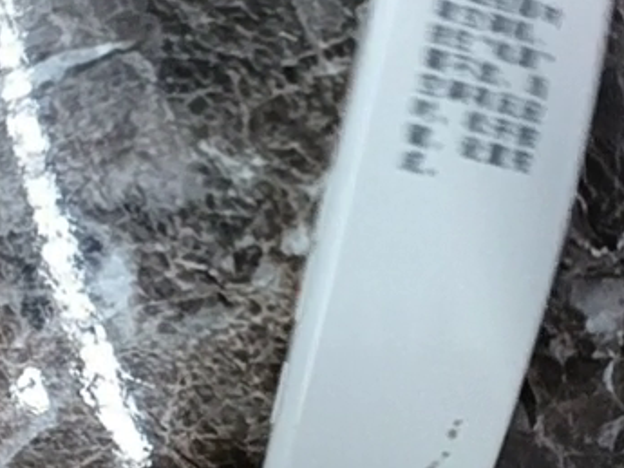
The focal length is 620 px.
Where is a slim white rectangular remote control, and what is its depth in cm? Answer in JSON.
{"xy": [480, 56], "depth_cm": 6.8}
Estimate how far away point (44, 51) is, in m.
0.092
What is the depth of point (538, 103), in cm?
6.8
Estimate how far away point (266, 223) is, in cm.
9.4
